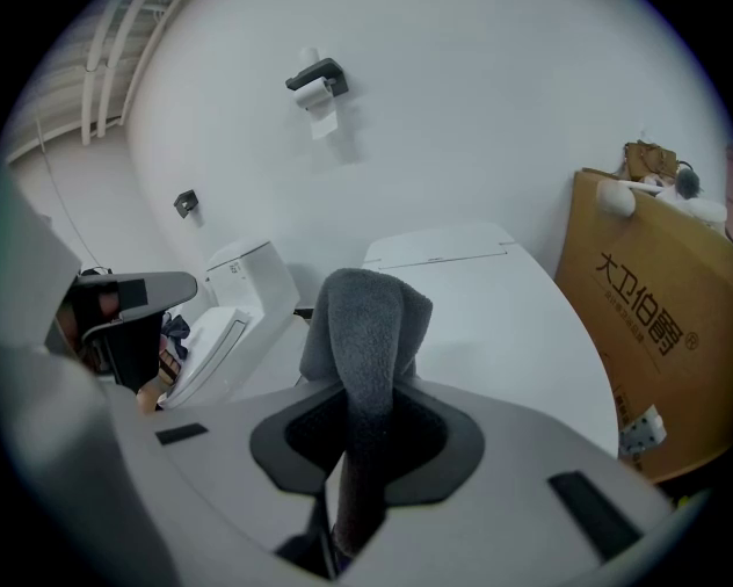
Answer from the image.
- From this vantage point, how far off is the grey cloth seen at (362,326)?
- about 9 cm
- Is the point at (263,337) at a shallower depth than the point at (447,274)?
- no
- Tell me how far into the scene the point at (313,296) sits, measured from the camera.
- about 105 cm
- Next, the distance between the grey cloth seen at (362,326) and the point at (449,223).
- about 64 cm
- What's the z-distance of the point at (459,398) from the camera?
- about 7 cm
